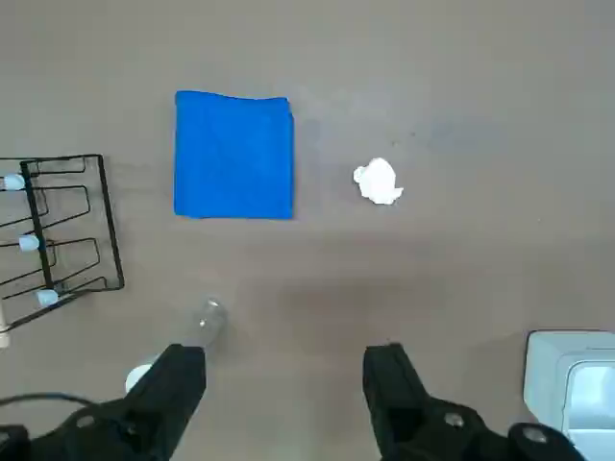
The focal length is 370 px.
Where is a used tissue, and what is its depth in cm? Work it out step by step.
Position in the image: (378, 181)
Endpoints: (368, 164), (389, 204)
Span in pixels = sqrt((389 - 368)^2 + (204 - 164)^2) = 45 px
Actual span ≈ 7.1 cm
Distance from the camera = focal length * actual span / span in pixels = 370 * 7.1 / 45 = 58.4 cm
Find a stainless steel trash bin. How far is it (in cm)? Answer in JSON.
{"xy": [572, 379], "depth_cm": 51.6}
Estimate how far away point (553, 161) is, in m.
0.576
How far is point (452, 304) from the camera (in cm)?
62.2
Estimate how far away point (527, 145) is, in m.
0.573
